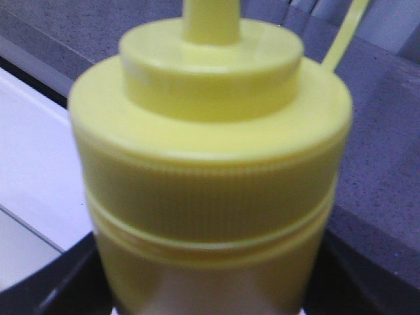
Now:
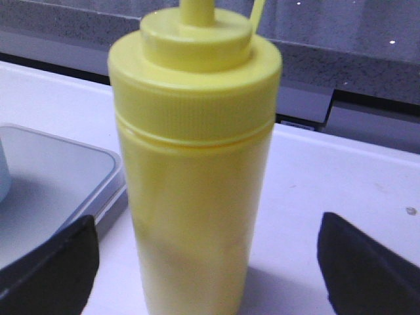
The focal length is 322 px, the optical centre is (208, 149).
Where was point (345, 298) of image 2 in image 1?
on the gripper
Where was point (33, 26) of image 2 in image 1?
[35, 50]
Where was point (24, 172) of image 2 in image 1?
out of view
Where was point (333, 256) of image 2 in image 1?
on the gripper
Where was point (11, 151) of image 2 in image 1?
out of view
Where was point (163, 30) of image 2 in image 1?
moved
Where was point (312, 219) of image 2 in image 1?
out of view
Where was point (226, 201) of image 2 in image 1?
out of view
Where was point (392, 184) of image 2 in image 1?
out of view
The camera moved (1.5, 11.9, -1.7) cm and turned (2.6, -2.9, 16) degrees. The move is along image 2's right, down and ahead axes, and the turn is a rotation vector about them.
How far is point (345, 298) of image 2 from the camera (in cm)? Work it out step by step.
In image 1: it moves with the camera, so can't triangulate
Depth by eye ≈ 9.7 cm
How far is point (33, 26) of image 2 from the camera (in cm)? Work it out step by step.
In image 1: (35, 50)
Lens distortion: small
Without the rotation = (35, 50) rotated by (-2.6, 2.9, -16) degrees = (39, 115)
Disparity in y = 115 - 26 = 89 px
Pixels from centre = 115 - 149 = -34 px
Depth = (focal length × move down - pixels from centre × move ahead) / disparity = (322 × 11.9 - (-34) × (-1.7)) / 89 = (3831.8 - 57.8) / 89 = 3774 / 89 = 42.4 cm
